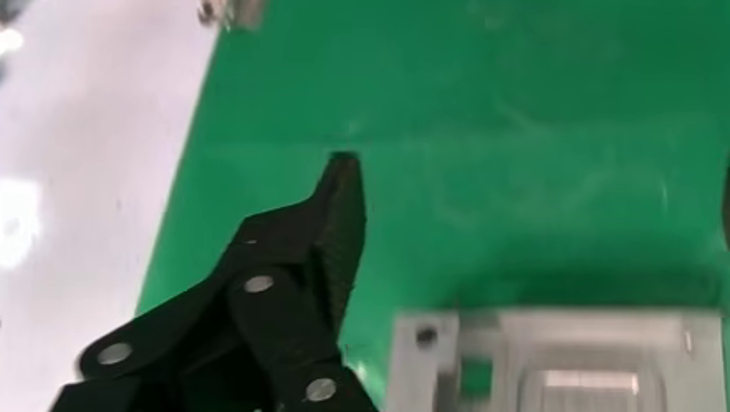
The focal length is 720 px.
Query: Distance of the spot at pixel (144, 15) from the lens?
1) 44 centimeters
2) 139 centimeters
3) 65 centimeters
4) 95 centimeters
Result: 3
Query: The spot at pixel (62, 341) or the spot at pixel (633, 257): which one is nearer the camera?
1) the spot at pixel (633, 257)
2) the spot at pixel (62, 341)
Result: 1
Query: Distance between the spot at pixel (373, 78) and the spot at pixel (17, 47) please
1) 47 centimeters
2) 24 centimeters
Result: 1
